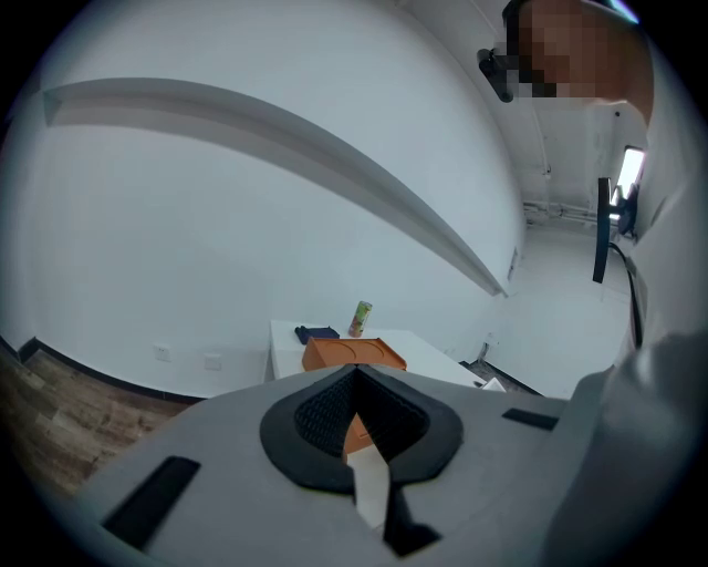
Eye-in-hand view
Of the spot at (x=360, y=225) and the spot at (x=496, y=326), which sits deeper in the scene?
a) the spot at (x=360, y=225) b) the spot at (x=496, y=326)
Answer: b
Estimate depth: the spot at (x=462, y=322).
a) 124 cm b) 81 cm c) 190 cm
Answer: c
Which is closer to where the photo was taken from, the spot at (x=340, y=163) or the spot at (x=470, y=367)?
a) the spot at (x=340, y=163) b) the spot at (x=470, y=367)
Answer: a
Depth reading at the spot at (x=479, y=198)?
a) 522 cm b) 113 cm c) 52 cm d) 242 cm
Answer: b
depth from camera for the spot at (x=322, y=306)
a) 52 cm b) 145 cm c) 87 cm
Answer: c
The spot at (x=479, y=198) is how far from the spot at (x=360, y=225)?
a) 53 cm b) 25 cm c) 113 cm
Answer: c
